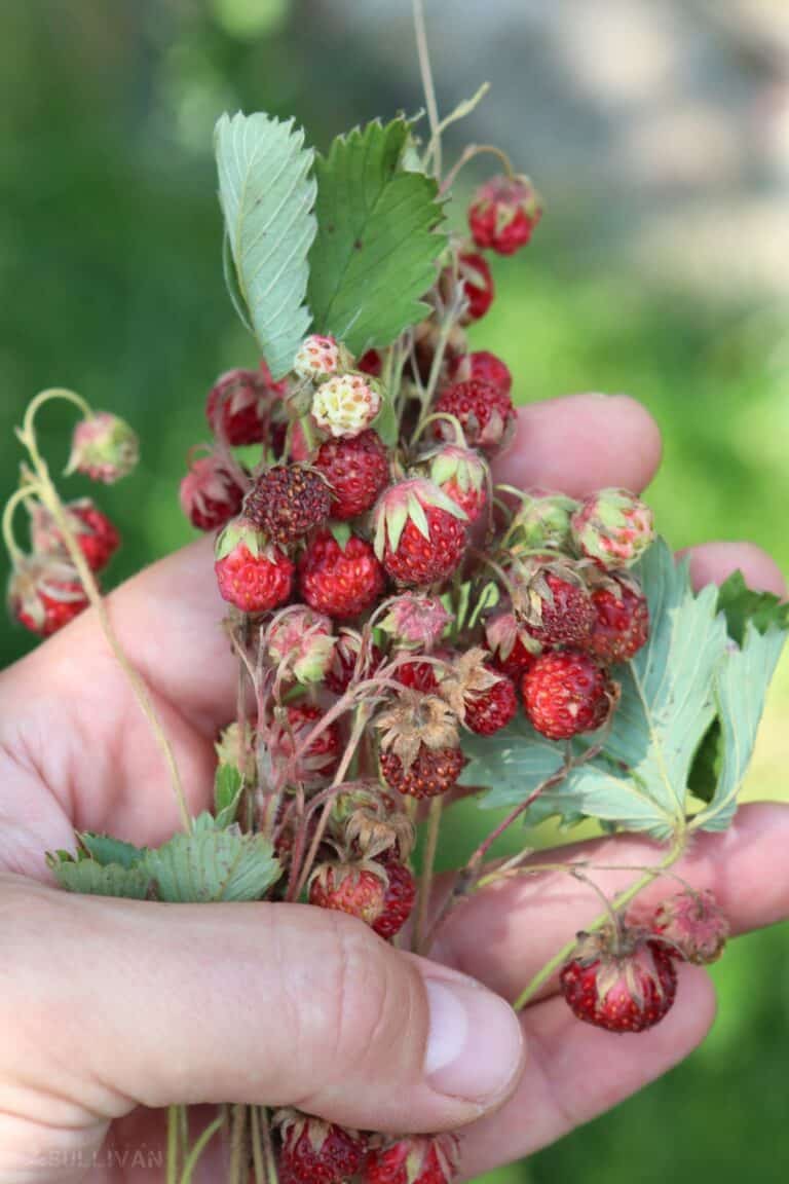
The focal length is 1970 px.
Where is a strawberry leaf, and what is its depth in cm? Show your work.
Position in the image: (648, 722)
Edges: (530, 820), (774, 629)
Span in pixels = √((774 − 530)² + (820 − 629)²) = 310 px
Real span ≈ 4.2 cm
Depth = focal length × real span ÷ span in pixels = 1970 × 4.2 ÷ 310 = 26.7 cm
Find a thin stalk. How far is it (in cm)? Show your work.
Position in the image: (97, 600)
Edges: (30, 405), (189, 827)
Span in pixels = √((189 − 30)² + (827 − 405)²) = 451 px
Real span ≈ 6.1 cm
Depth = focal length × real span ÷ span in pixels = 1970 × 6.1 ÷ 451 = 26.6 cm
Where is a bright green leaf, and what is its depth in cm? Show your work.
Position in the image: (268, 226)
Edges: (257, 115), (283, 373)
Span in pixels = √((283 − 257)² + (373 − 115)²) = 259 px
Real span ≈ 3.2 cm
Depth = focal length × real span ÷ span in pixels = 1970 × 3.2 ÷ 259 = 24.3 cm
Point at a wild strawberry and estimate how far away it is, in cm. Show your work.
Position in the image: (620, 981)
Edges: (561, 973), (676, 987)
Span in pixels = √((676 − 561)² + (987 − 973)²) = 116 px
Real span ≈ 1.5 cm
Depth = focal length × real span ÷ span in pixels = 1970 × 1.5 ÷ 116 = 25.5 cm
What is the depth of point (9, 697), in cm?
28.3
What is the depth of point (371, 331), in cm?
25.4
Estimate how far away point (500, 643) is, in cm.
24.9
